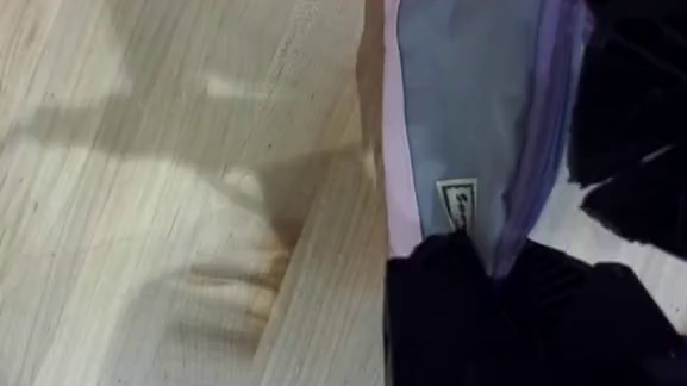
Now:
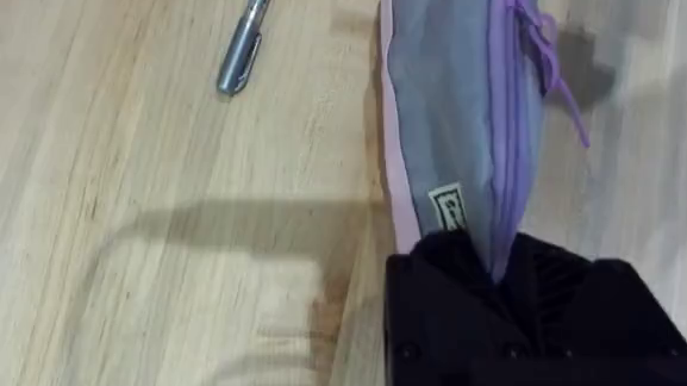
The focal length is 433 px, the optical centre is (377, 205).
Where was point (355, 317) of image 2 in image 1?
[302, 266]
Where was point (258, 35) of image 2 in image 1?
out of view
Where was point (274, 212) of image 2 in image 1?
[227, 138]
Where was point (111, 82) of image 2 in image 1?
out of view
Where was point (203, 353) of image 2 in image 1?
[124, 284]
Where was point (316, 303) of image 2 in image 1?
[262, 246]
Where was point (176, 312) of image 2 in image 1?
[96, 235]
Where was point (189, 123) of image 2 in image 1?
[135, 9]
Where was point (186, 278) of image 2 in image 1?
[112, 197]
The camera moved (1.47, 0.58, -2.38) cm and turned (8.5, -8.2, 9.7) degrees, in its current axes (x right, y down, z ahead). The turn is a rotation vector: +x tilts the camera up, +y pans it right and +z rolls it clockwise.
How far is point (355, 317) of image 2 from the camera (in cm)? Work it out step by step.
Same point in image 1: (302, 266)
Lens distortion: small
Corrected for the turn = (302, 266) rotated by (-8.5, 8.2, -9.7) degrees = (380, 339)
Shift in x = 380 − 355 = 25 px
Pixels from centre = 380 − 377 = 3 px
Depth = (focal length × move right − pixels from centre × move ahead) / shift = (433 × 1.47 − 3 × (-2.38)) / 25 = (636.51 − (-7.14)) / 25 = 643.65 / 25 = 25.7 cm
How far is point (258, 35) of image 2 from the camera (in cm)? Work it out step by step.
Same point in image 1: out of view, so can't triangulate
Depth ≈ 26.0 cm
